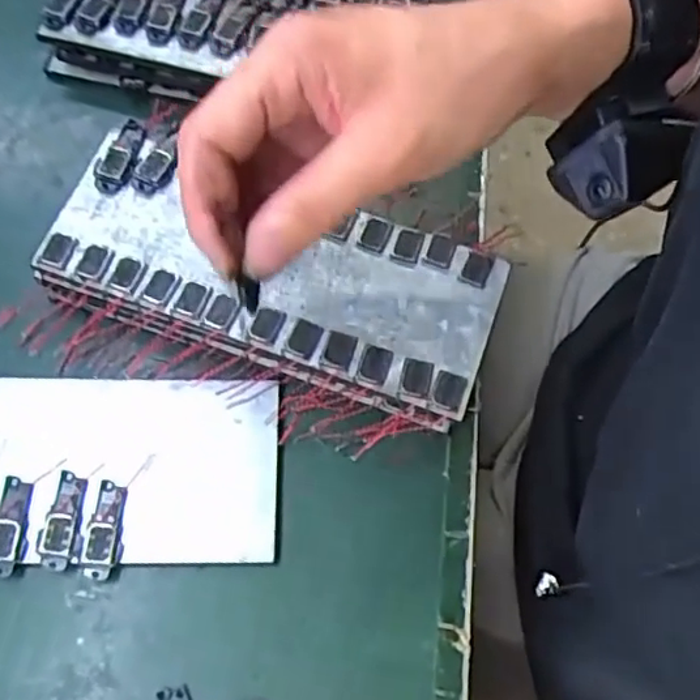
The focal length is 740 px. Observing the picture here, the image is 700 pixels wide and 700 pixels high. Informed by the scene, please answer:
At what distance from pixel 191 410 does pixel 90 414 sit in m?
0.04

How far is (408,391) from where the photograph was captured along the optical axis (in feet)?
1.03

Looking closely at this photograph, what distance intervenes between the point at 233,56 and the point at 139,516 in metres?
0.23

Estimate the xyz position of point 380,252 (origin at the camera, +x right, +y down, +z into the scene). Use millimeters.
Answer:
(14, -44, 338)

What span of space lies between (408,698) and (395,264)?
18.3 centimetres

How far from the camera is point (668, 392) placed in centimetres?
24.0

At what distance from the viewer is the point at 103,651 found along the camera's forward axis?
303 millimetres

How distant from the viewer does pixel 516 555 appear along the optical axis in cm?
45.6

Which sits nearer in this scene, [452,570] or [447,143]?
[447,143]

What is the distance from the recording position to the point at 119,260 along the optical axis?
0.33m

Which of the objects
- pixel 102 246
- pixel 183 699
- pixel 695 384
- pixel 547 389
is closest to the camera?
pixel 695 384

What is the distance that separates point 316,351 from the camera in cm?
31.7

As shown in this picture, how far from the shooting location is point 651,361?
0.26 m

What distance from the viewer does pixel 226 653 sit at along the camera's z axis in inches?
11.94

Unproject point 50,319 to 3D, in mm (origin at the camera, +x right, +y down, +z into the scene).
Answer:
(-139, -14, 345)

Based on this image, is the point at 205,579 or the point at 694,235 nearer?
the point at 694,235

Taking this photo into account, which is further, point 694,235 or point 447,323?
point 447,323

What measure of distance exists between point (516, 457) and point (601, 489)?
0.614ft

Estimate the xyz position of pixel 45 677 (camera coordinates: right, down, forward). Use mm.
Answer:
(-123, 132, 298)

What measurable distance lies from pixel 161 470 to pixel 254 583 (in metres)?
0.06

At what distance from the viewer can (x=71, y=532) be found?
0.31 meters

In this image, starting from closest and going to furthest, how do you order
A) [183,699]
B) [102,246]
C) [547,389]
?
[183,699]
[102,246]
[547,389]

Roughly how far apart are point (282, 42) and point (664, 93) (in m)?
0.16
